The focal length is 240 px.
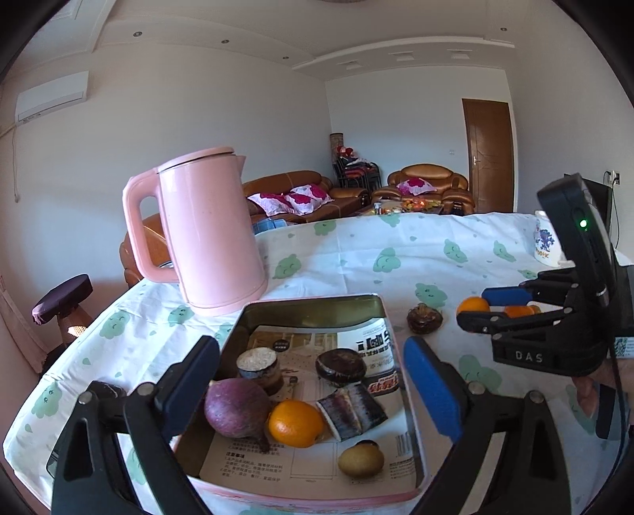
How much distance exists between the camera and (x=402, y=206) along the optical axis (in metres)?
2.06

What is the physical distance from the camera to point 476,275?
12.84 inches

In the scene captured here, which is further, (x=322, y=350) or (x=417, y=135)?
(x=417, y=135)

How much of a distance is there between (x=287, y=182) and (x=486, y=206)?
11.119 ft

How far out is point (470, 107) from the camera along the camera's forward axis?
271.5cm

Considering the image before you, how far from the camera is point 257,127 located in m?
2.84

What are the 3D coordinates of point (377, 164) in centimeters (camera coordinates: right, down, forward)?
(125.7, -197.3, 408.5)

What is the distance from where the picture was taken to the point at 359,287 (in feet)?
1.15

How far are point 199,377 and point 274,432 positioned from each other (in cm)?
8.9

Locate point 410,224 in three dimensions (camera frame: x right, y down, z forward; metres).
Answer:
(0.200, -0.094, 0.447)

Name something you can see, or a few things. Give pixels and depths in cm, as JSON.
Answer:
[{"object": "pink tin", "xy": [313, 313], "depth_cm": 26.4}, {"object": "small yellow-brown fruit", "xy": [361, 460], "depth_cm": 11.0}, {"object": "purple fruit", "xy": [238, 408], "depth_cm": 13.8}, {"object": "tall pink kettle", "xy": [210, 233], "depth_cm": 30.1}]

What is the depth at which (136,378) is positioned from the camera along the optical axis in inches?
8.38

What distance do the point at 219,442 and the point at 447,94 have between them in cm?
479.5

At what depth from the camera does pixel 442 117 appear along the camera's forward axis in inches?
121.07

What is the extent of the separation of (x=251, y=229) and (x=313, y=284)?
0.13m

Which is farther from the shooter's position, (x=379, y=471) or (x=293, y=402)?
(x=293, y=402)

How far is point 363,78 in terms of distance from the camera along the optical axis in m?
3.44

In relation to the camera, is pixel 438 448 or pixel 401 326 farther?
pixel 401 326
